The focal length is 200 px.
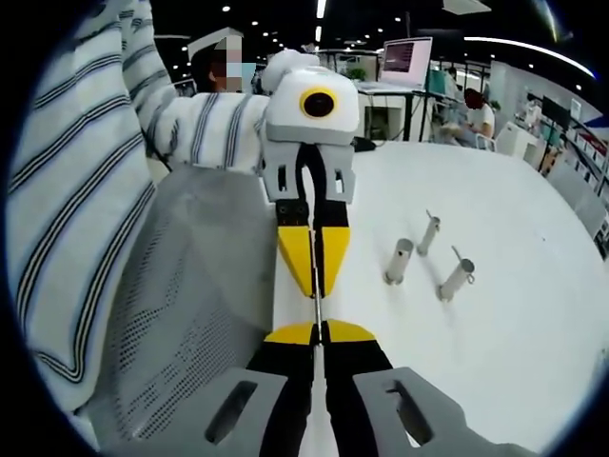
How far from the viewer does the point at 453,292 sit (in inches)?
7.37

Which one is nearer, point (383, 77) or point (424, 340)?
point (424, 340)

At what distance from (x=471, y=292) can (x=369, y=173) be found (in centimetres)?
31.7

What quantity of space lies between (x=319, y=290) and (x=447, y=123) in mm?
2439

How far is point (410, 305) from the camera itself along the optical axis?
0.207 meters

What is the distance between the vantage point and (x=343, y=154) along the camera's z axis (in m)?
0.165

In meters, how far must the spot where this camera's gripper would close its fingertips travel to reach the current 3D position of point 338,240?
0.058

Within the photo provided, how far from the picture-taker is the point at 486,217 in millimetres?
297

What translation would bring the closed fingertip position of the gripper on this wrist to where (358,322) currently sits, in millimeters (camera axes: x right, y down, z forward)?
(43, 37, 76)

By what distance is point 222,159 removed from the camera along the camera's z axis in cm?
22.7

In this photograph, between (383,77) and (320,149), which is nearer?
(320,149)

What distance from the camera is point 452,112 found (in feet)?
5.338

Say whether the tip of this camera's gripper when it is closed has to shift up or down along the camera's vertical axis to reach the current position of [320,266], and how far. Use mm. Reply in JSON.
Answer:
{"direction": "up", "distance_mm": 39}

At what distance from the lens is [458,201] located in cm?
33.7

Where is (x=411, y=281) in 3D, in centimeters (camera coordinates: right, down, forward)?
(12.2, 6.3, 23.0)

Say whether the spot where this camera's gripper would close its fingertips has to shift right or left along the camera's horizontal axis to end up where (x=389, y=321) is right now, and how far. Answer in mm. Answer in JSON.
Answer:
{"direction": "right", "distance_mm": 79}

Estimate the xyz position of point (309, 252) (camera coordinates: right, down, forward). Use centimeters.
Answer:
(-0.4, 1.3, 12.7)

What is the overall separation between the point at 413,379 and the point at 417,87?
2.684 feet

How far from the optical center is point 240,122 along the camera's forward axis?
0.205 m

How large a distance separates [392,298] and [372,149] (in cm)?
42.9

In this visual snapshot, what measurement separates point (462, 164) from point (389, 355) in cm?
57.3

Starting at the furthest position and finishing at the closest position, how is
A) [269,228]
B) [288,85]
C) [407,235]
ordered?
[269,228]
[407,235]
[288,85]

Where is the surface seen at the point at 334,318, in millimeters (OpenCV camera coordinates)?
(21, 96, 208)

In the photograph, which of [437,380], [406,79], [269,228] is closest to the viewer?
[437,380]

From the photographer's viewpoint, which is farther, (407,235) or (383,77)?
(383,77)

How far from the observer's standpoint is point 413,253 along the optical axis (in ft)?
0.852

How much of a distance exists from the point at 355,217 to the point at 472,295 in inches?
8.62
